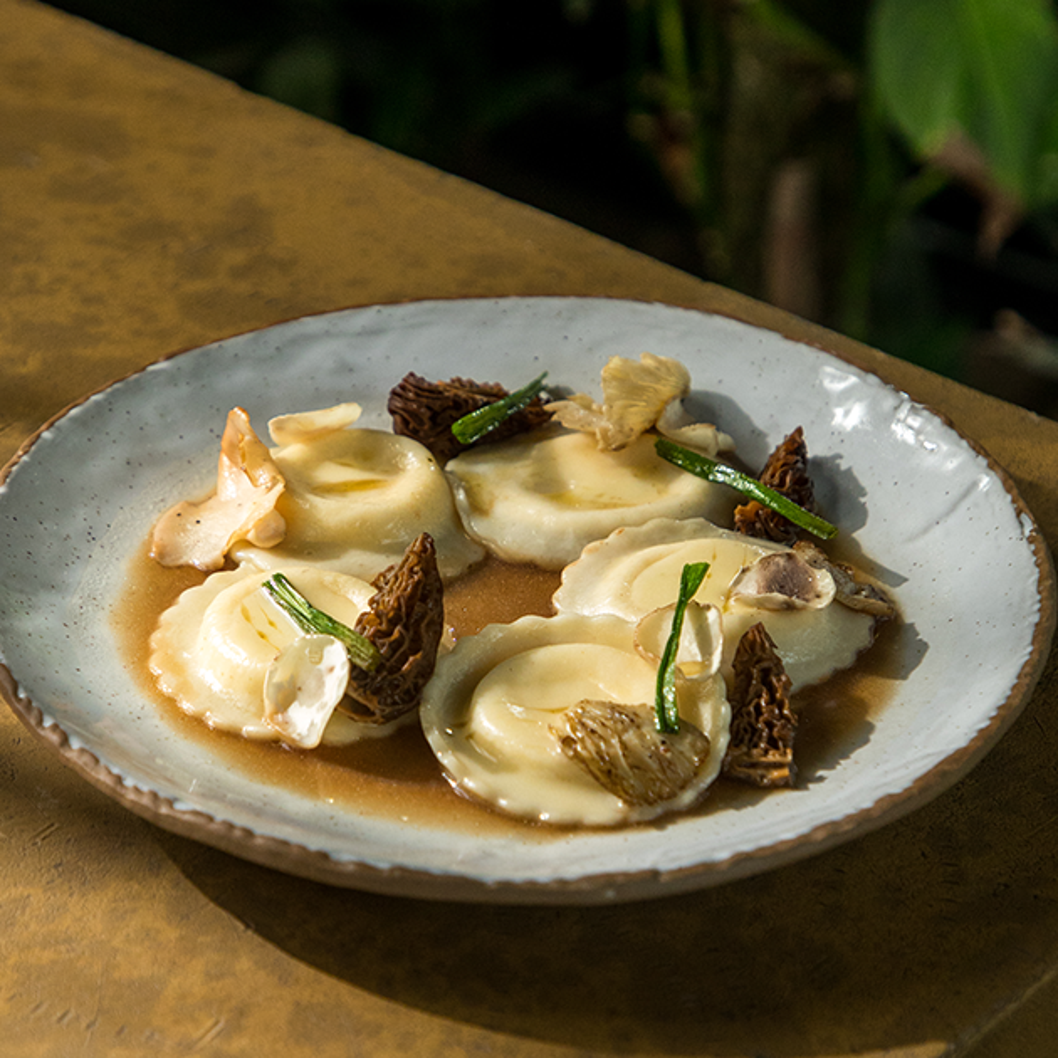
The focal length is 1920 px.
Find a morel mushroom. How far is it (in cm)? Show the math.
Location: (398, 637)
Opposite edges: (375, 722), (427, 533)
Apparent span = √((427 - 375)² + (722 - 533)²) = 196 px
True span ≈ 4.1 cm
Distance = focal length × true span / apparent span = 1920 × 4.1 / 196 = 40.2 cm
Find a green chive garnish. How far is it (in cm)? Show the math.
Location: (743, 486)
Opposite edges: (655, 442), (837, 533)
Apparent span = √((837 - 655)² + (533 - 442)²) = 203 px
True span ≈ 4.8 cm
Distance = focal length × true span / apparent span = 1920 × 4.8 / 203 = 45.4 cm
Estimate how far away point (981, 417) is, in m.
0.53
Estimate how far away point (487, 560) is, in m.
0.45
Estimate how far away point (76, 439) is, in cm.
46.1
